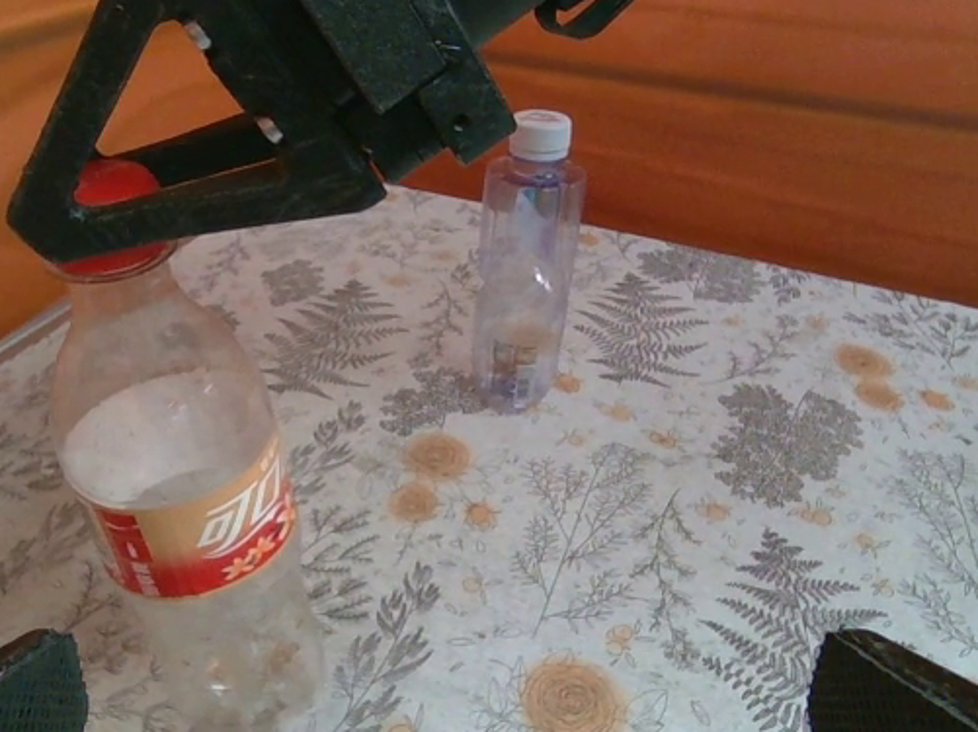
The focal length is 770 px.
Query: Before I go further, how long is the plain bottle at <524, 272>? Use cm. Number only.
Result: 18.5
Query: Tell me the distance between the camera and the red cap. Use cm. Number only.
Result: 17.6
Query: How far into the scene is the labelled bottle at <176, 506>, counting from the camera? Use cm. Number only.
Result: 21.9
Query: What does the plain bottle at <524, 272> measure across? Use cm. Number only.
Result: 5.4
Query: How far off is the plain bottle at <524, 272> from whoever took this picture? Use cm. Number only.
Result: 43.7
